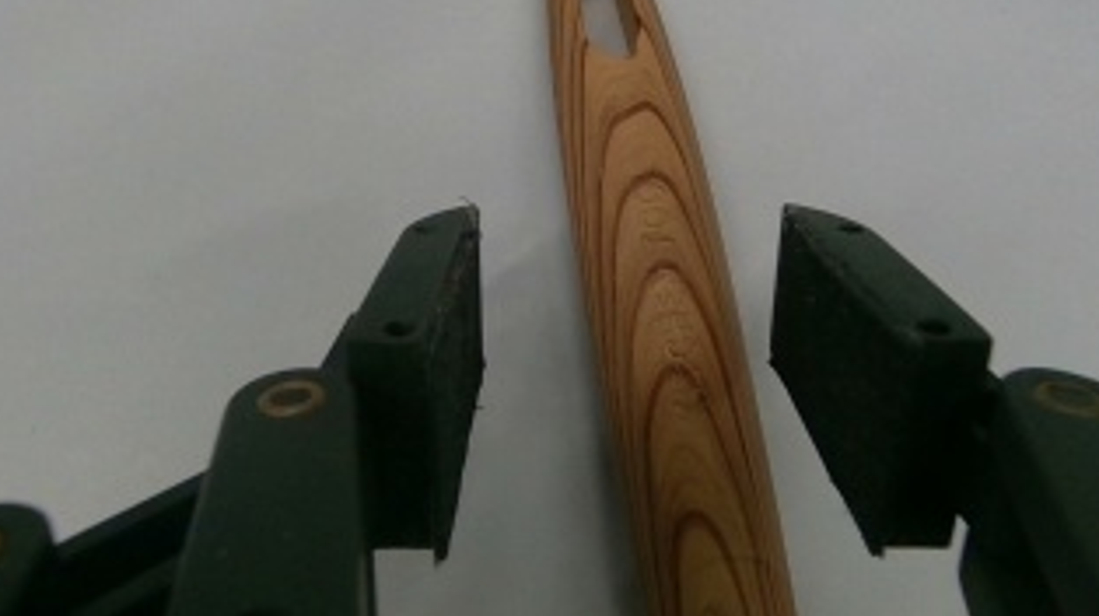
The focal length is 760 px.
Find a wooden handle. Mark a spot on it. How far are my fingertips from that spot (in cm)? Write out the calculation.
Where the fingertips would meet: pixel (618, 267), depth ≈ 11.2 cm
Wooden handle: pixel (656, 274), depth ≈ 11.6 cm
Forward = object depth - fingertip depth = 11.6 - 11.2 = 0.4 cm
Right of the fingertips ≈ 0.6 cm
Down from the fingertips ≈ 0.1 cm
Distance = √(forward² + right² + down²) = √(0.4² + 0.6² + 0.1²) = 0.7 cm
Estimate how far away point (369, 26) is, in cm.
13.6
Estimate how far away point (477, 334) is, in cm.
9.8
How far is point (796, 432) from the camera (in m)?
0.113
